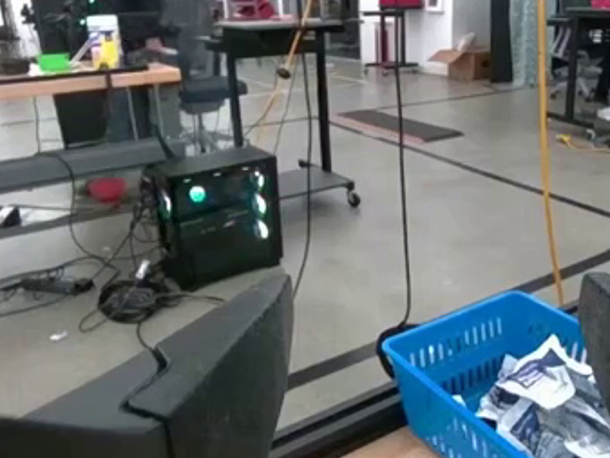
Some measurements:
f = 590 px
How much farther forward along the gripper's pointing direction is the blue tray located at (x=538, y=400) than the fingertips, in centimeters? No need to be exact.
15 centimeters
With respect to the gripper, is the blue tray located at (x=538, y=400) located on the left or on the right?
right
